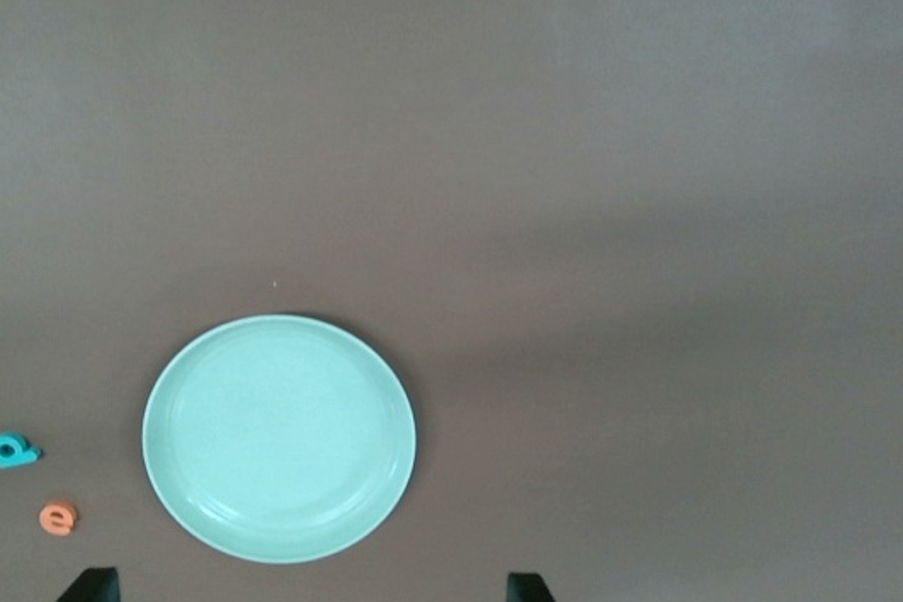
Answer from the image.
[request] Tell me if the blue plate would slide into a 400 millimetres opening without touching the sides.
[reply] Yep.
